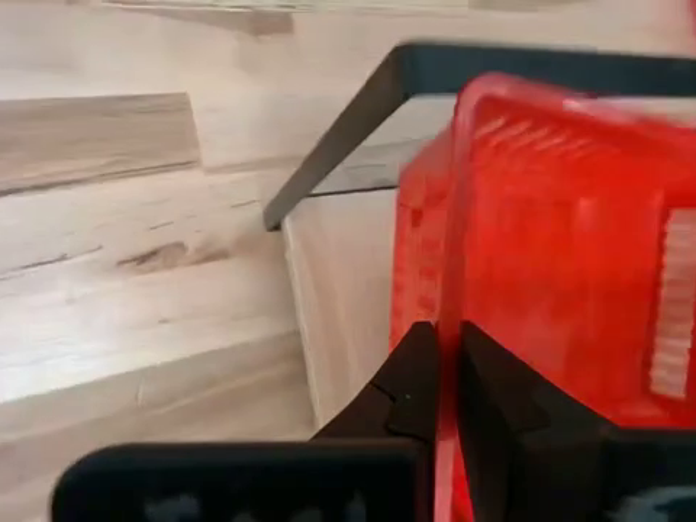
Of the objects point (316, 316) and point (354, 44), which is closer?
point (316, 316)

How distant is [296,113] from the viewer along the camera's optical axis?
0.27m

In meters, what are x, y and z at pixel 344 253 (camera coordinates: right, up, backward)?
(-0.001, 0.004, -0.233)

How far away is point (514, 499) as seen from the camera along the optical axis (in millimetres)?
58

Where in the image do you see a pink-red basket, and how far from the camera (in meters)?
[606, 276], 0.167 meters

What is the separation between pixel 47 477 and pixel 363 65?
0.27 meters

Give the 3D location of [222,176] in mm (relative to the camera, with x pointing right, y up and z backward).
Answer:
(-65, 45, -257)

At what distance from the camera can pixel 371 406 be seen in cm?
6.7

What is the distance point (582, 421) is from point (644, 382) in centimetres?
14.4

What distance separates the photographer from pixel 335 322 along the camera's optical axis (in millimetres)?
227

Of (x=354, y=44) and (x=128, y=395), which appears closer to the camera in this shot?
(x=128, y=395)

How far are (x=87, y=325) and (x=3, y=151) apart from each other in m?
0.09

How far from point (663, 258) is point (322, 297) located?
14.6 centimetres

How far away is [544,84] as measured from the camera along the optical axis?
0.341 ft

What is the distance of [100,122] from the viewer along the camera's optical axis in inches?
9.47

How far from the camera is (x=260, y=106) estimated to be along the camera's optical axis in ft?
0.87

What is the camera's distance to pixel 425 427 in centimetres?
6.1

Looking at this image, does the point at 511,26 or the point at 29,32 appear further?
the point at 511,26
